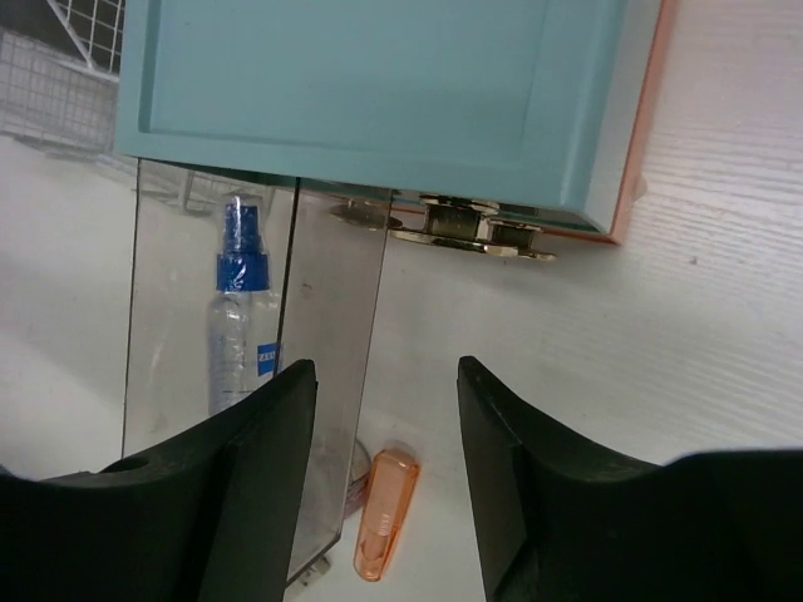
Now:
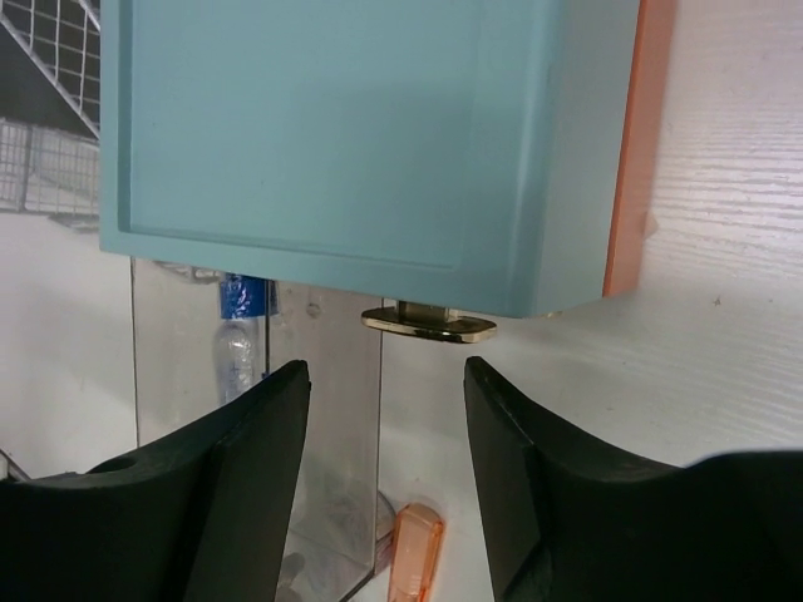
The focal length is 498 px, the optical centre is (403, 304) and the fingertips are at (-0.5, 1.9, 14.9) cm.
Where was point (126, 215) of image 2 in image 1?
[146, 117]
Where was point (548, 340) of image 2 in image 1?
[529, 291]
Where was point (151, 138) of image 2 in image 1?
[185, 39]
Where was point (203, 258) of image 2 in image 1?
[228, 158]
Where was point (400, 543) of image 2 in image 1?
[375, 485]
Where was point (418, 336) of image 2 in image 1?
[441, 245]
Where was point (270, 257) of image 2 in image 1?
[304, 156]
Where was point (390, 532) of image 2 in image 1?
[365, 475]
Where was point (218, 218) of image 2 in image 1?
[252, 120]
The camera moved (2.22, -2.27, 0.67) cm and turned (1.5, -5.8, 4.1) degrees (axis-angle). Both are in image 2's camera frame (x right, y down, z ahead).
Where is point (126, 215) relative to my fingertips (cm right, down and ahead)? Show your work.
Match in image 1: (146, 117)
Lens distortion: small
With the camera's turn undone = (146, 117) rotated by (-1.5, 5.8, -4.1) degrees = (197, 156)
Parallax in x = 197 - 126 = 71 px
Pixels from centre = 197 - 403 = -206 px
Depth = (focal length × move right - pixels from centre × move ahead) / parallax = (498 × 2.22 - (-206) × 0.67) / 71 = (1105.56 - (-138.02)) / 71 = 1243.58 / 71 = 17.5 cm
Right of the camera = (x - centre x) × depth / focal length = (126 - 403) × 17.5 / 498 = -9.7 cm
Down from the camera = (y - centre y) × depth / focal length = (215 - 304) × 17.5 / 498 = -3.1 cm
Offset = (right, down, depth) - fingertips = (-9.7, -3.1, 17.5) - (-0.5, 1.9, 14.9) = (-9.2, -5.0, 2.6) cm
If I closed now, would that point be between the fingertips? no
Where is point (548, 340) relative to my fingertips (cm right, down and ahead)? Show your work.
Match in image 1: (529, 291)
Lens distortion: small
With the camera's turn undone = (529, 291) rotated by (-1.5, 5.8, -4.1) degrees = (583, 293)
Parallax in y = 293 - 340 = -47 px
Pixels from centre = 293 - 304 = -11 px
Depth = (focal length × move down - pixels from centre × move ahead) / parallax = (498 × (-2.27) - (-11) × 0.67) / (-47) = (-1130.46 - (-7.37)) / (-47) = -1123.09 / (-47) = 23.9 cm
Right of the camera = (x - centre x) × depth / focal length = (548 - 403) × 23.9 / 498 = 7.0 cm
Down from the camera = (y - centre y) × depth / focal length = (340 - 304) × 23.9 / 498 = 1.7 cm
Offset = (right, down, depth) - fingertips = (7.0, 1.7, 23.9) - (-0.5, 1.9, 14.9) = (7.5, -0.2, 9.0) cm
If I closed now, would that point be between the fingertips? no
